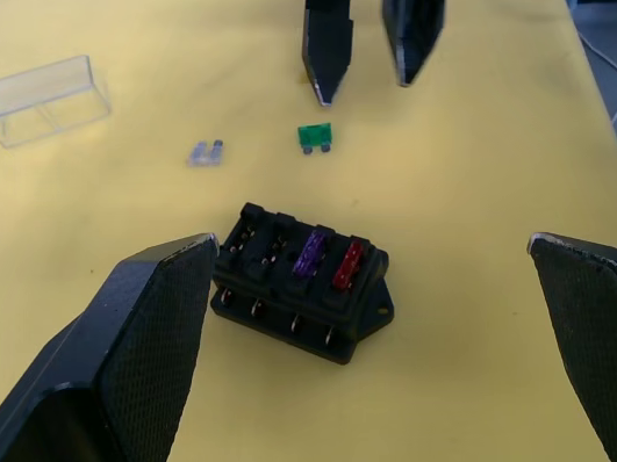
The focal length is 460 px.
The depth of the spot at (316, 311) exceeds that of the spot at (565, 279) by 8.8 cm.
Measured from the camera, the spot at (124, 351) is 6.4 cm away.
Relative to the camera, the spot at (174, 421) sits at a depth of 8.1 cm.
Of the spot at (351, 252) and the spot at (384, 225), the one farther from the camera is the spot at (384, 225).
